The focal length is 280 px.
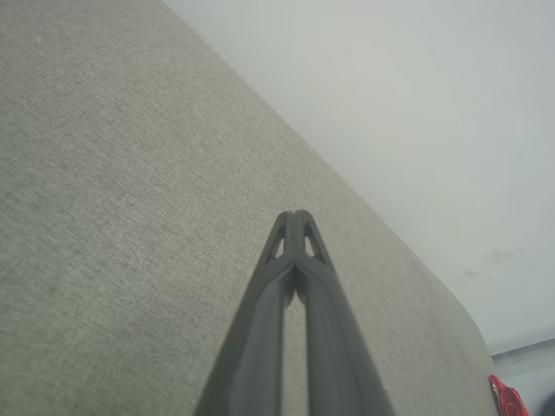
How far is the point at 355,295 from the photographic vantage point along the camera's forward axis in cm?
29.9

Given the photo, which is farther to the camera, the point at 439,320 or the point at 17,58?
the point at 439,320

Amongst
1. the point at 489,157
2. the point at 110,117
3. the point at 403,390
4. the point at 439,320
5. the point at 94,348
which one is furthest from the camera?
the point at 489,157

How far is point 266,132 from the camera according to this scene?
36.2 cm

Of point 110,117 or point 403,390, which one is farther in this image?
point 403,390

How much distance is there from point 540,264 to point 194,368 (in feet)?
3.28

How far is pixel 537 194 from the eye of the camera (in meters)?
0.61

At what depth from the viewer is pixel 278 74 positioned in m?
0.59

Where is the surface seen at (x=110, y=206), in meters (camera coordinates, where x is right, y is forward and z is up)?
(-0.102, 0.184, 0.001)

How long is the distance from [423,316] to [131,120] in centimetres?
42.3

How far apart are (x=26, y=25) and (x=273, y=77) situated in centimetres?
44.6

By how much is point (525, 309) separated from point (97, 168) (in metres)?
1.23

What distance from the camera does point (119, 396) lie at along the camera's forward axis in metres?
0.15

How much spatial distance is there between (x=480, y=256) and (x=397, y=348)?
64.9 centimetres

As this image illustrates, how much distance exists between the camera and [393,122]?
59.0 cm

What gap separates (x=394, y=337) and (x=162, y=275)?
0.858ft

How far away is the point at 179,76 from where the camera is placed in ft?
0.98

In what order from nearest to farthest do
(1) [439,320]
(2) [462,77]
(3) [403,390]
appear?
(3) [403,390]
(1) [439,320]
(2) [462,77]

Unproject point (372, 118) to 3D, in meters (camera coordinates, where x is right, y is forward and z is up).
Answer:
(0.209, 0.596, 0.198)

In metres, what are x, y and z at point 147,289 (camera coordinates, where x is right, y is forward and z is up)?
(-0.076, 0.177, -0.048)

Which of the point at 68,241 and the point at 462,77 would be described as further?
the point at 462,77

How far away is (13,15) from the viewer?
0.674 feet

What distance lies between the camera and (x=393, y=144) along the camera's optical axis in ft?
2.03
